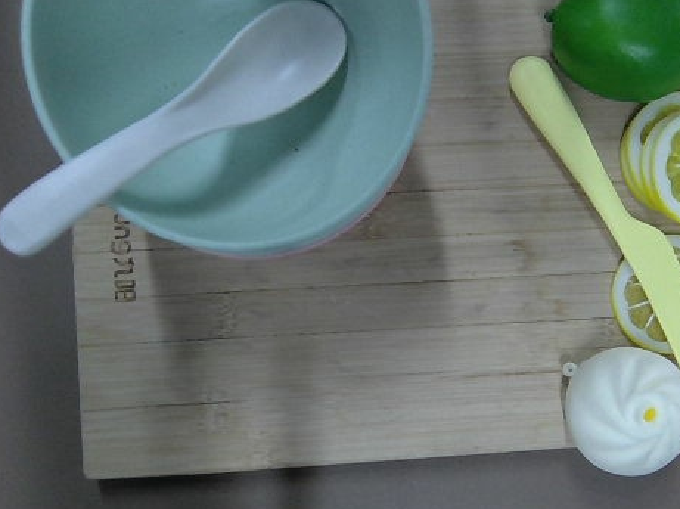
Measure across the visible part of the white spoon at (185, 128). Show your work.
True size ≈ 14.8 cm
Edge pixels: (18, 253), (336, 16)
Size in pixels = sqrt((336 - 18)^2 + (253 - 16)^2) = 397 px
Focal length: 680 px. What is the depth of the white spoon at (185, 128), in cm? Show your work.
Depth = focal length * true size / size in pixels = 680 * 14.8 / 397 = 25.4 cm
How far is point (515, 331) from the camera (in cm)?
33.6
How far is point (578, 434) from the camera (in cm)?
31.5
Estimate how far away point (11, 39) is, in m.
0.34
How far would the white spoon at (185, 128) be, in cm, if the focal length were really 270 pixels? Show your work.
Depth = focal length * true size / size in pixels = 270 * 14.8 / 397 = 10.1 cm
